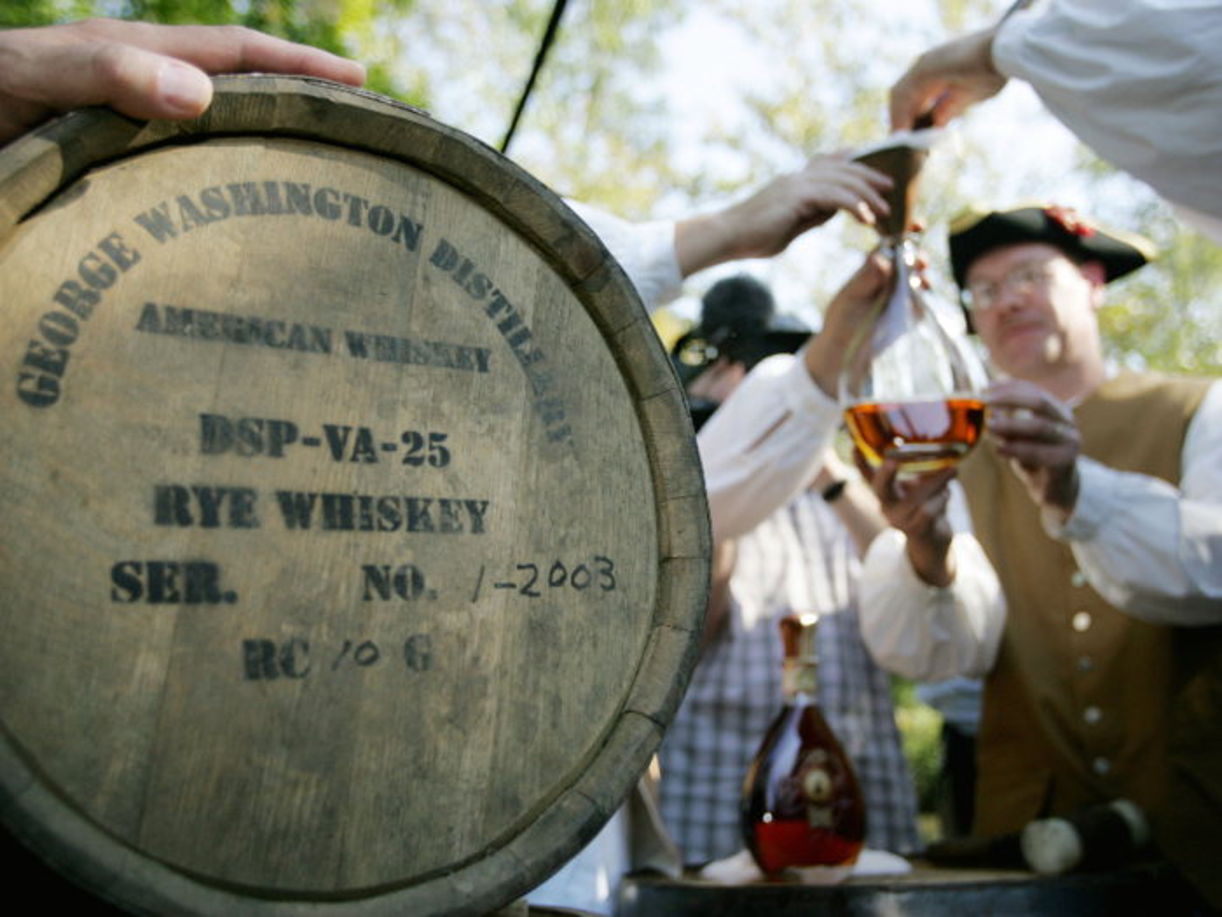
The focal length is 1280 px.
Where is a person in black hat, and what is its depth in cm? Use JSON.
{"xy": [768, 594], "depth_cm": 195.1}
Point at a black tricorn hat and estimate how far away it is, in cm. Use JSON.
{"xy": [1050, 233], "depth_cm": 194.3}
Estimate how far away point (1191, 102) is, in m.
1.357
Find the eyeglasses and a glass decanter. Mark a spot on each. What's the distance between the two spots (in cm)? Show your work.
Eyeglasses: pixel (1009, 282), depth ≈ 192.9 cm
Glass decanter: pixel (910, 353), depth ≈ 138.3 cm
Offset across the image ≈ 31.7 cm
Depth offset = 192.9 - 138.3 = 54.6 cm
Distance = √(offset across the image² + depth offset²) = √(31.7² + 54.6²) = 63.1 cm
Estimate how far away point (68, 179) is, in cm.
94.2
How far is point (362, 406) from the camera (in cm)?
98.3
